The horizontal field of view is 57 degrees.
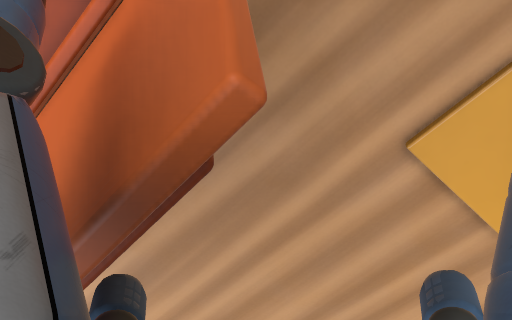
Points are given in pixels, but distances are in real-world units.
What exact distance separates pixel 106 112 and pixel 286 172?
0.182 metres

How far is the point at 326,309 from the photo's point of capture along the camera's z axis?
1.179 ft

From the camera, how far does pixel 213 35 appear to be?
8.2cm

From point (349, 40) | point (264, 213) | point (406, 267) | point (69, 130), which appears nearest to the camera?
point (69, 130)

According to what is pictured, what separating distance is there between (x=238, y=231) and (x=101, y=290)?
14.3 centimetres

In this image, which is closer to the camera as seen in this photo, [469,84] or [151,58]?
[151,58]

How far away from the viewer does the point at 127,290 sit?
0.184 m

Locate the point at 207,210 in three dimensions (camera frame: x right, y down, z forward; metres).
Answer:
(-0.032, 0.033, 0.308)

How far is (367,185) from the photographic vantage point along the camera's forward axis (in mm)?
293

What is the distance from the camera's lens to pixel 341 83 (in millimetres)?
255

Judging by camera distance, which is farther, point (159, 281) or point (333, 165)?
point (159, 281)

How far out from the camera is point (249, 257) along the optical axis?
0.331m

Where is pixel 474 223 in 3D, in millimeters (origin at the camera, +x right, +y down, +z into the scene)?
(143, 42, 308)

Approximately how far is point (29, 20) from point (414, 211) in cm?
26.6

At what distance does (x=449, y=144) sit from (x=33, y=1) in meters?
0.234

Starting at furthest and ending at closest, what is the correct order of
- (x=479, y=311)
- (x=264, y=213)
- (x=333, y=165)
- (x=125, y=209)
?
(x=264, y=213), (x=333, y=165), (x=479, y=311), (x=125, y=209)

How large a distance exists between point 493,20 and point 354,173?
0.365 ft

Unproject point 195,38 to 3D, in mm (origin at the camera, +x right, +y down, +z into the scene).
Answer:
(-12, -23, 90)

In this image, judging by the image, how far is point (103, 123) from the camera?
0.374ft

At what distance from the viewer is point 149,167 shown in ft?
0.254

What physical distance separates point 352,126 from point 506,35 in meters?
0.090

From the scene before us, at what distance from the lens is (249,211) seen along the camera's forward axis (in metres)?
0.308

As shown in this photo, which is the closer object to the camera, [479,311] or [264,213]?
[479,311]
